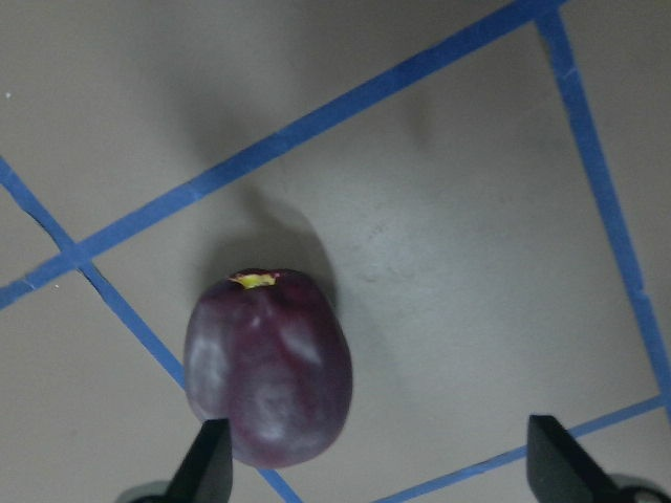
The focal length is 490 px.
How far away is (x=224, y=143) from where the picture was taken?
0.652 feet

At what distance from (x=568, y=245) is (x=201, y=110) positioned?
0.169 m

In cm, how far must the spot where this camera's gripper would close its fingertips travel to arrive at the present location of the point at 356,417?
11.5

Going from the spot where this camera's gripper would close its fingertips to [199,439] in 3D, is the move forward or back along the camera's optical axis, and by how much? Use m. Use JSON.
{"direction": "back", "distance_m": 0.028}

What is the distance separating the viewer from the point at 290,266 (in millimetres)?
226

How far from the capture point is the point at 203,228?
0.715 feet

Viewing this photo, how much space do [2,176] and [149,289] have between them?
0.253 ft

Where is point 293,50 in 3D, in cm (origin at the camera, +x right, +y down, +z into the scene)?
(-1.7, -7.6, 18.3)

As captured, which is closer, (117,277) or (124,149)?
(124,149)

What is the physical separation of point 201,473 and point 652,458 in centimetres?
27.7

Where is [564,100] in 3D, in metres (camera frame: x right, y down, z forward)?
(0.091, -0.062, 0.195)

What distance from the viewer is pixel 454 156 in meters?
0.202

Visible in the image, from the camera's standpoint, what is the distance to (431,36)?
0.183m

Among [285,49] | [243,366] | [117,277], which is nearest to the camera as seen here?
[285,49]

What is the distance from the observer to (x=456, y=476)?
29.0 cm

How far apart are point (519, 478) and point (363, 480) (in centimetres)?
9.3

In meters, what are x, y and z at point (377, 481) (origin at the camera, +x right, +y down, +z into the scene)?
(0.024, 0.137, 0.292)

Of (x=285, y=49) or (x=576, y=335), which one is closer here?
(x=285, y=49)

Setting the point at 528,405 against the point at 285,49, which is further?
the point at 528,405

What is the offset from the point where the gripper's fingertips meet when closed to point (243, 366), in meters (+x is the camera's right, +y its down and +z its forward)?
(-0.053, -0.009, 0.047)

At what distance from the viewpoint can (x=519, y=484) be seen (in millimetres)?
293

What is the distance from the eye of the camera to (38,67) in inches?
7.34

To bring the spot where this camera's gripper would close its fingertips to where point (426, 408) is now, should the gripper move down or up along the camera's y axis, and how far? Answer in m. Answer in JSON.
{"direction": "down", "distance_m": 0.027}

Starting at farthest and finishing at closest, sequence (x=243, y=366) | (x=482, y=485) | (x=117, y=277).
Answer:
(x=482, y=485), (x=117, y=277), (x=243, y=366)

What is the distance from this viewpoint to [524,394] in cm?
26.1

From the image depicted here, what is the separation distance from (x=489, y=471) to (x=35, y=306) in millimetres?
263

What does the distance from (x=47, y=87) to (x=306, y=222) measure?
0.115 m
